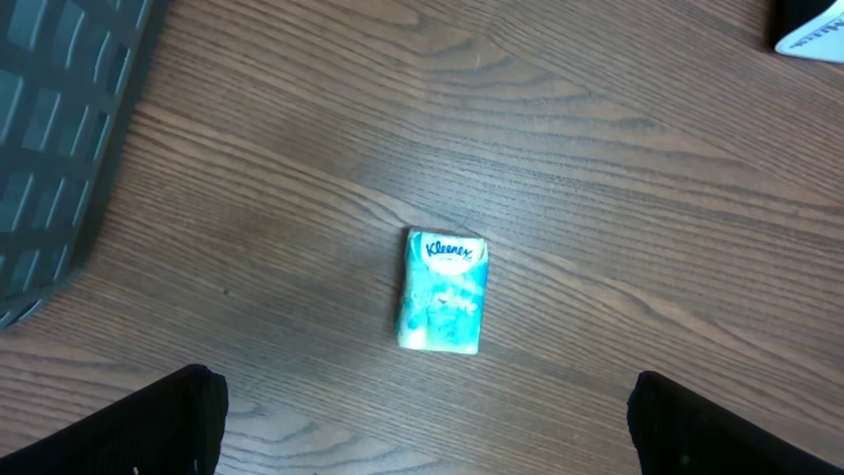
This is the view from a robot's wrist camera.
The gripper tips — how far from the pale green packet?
Approx. 17.4 cm.
